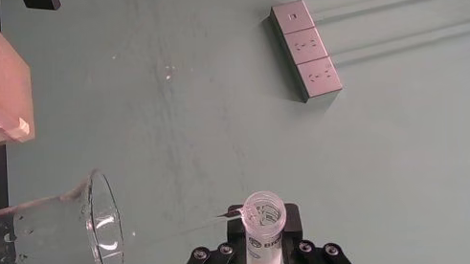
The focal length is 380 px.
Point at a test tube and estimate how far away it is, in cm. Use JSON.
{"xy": [263, 211], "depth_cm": 14.9}
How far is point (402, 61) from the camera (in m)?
0.929
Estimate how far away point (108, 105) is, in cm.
81.5
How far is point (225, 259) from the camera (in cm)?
13.1
